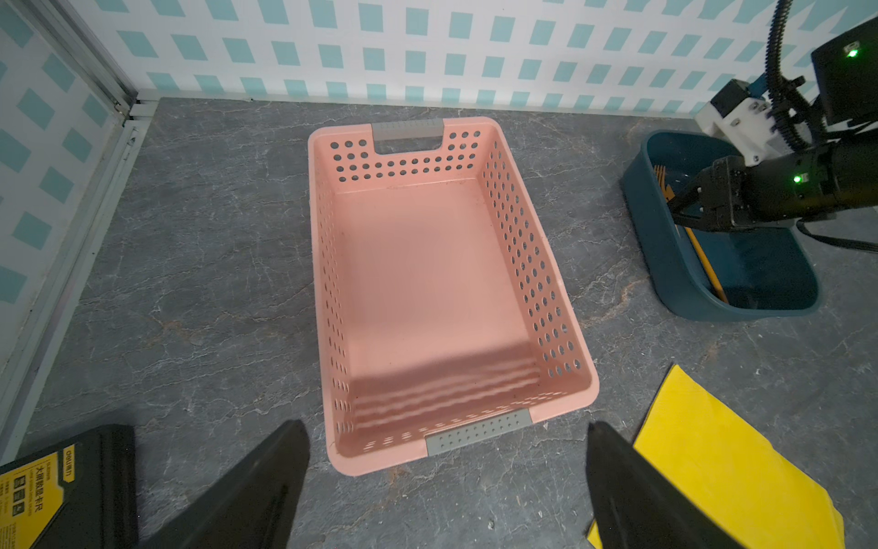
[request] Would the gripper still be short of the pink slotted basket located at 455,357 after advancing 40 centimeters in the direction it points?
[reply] No
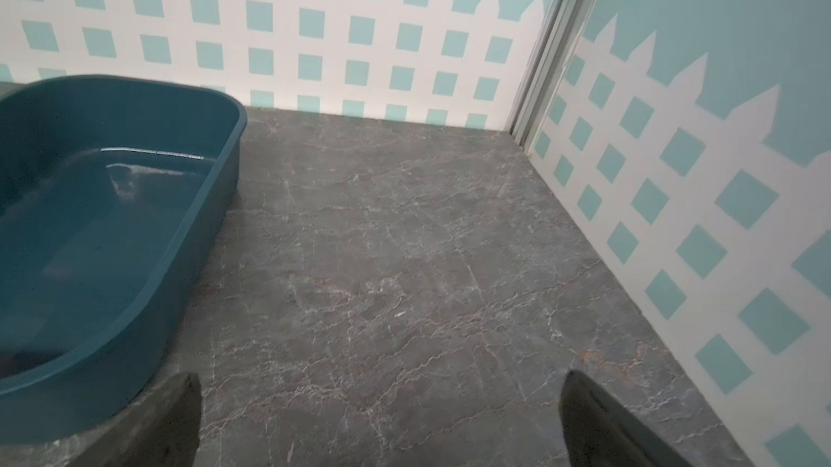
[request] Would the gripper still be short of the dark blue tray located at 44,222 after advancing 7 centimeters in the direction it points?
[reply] Yes
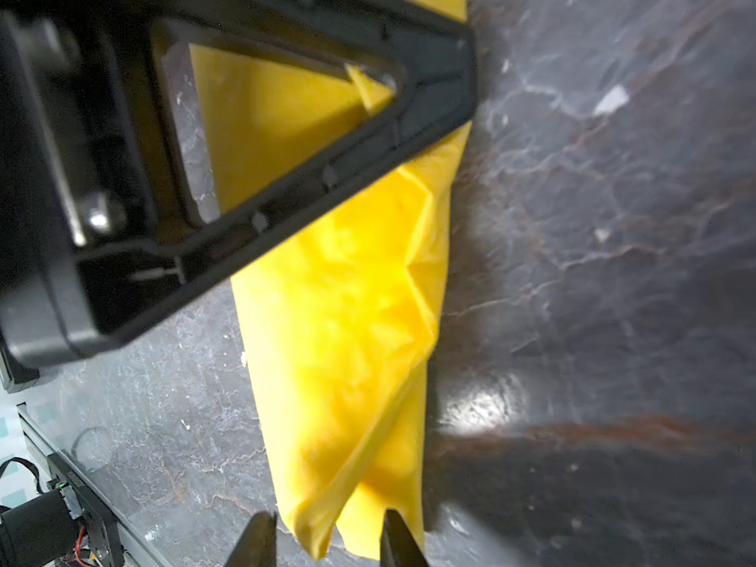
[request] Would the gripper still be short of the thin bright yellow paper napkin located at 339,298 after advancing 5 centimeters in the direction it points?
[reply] No
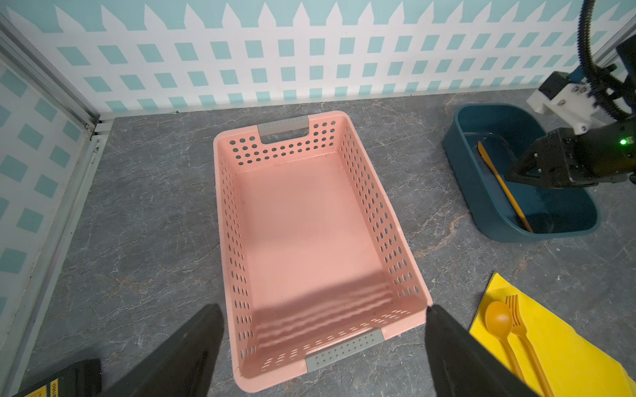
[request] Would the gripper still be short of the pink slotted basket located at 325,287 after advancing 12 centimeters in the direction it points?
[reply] Yes
